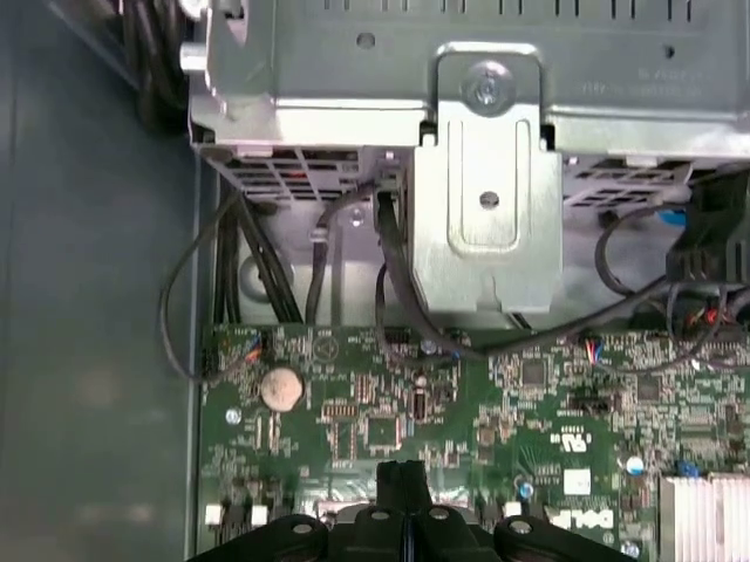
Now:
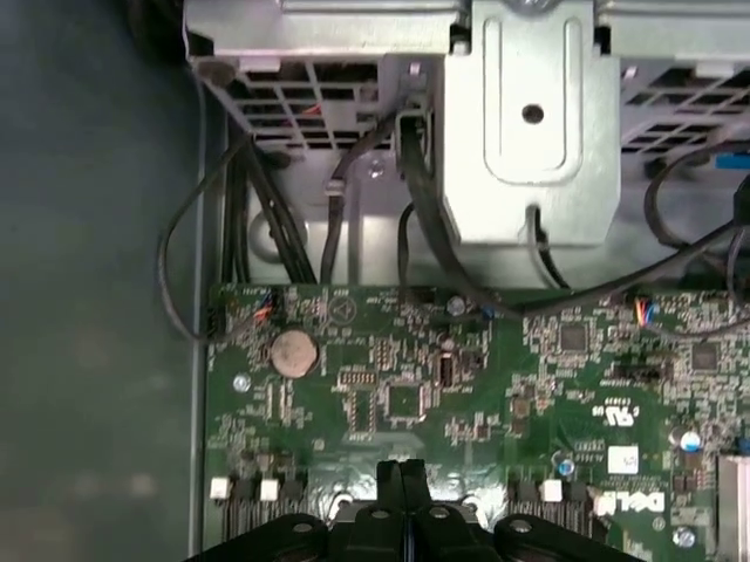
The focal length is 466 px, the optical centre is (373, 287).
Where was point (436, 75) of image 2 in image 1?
[408, 159]
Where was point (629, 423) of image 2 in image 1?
[583, 449]
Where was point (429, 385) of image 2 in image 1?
[404, 417]
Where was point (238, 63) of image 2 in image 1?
[236, 149]
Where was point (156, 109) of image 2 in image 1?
[158, 176]
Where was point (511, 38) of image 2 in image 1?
[471, 134]
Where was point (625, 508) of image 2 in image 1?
[579, 525]
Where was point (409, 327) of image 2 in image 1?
[386, 364]
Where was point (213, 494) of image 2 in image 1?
[207, 520]
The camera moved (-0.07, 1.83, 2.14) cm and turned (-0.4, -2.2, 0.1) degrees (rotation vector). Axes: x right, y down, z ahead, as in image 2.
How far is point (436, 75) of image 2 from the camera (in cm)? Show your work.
In image 1: (408, 159)
Lens distortion: small
With the camera's turn undone = (408, 159) rotated by (0.4, 2.2, -0.1) degrees = (426, 155)
Disparity in y = 155 − 75 = 80 px
Pixels from centre = 155 − 287 = -132 px
Depth = (focal length × move down − pixels from centre × move ahead) ÷ disparity = (466 × 1.83 − (-132) × 2.14) ÷ 80 = (852.78 − (-282.48)) ÷ 80 = 1135.26 ÷ 80 = 14.2 cm
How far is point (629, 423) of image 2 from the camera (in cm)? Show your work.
In image 1: (583, 449)
Lens distortion: small
With the camera's turn undone = (583, 449) rotated by (0.4, 2.2, -0.1) degrees = (605, 448)
Disparity in y = 448 − 423 = 25 px
Pixels from centre = 448 − 287 = 161 px
Depth = (focal length × move down − pixels from centre × move ahead) ÷ disparity = (466 × 1.83 − 161 × 2.14) ÷ 25 = (852.78 − 344.54) ÷ 25 = 508.24 ÷ 25 = 20.3 cm
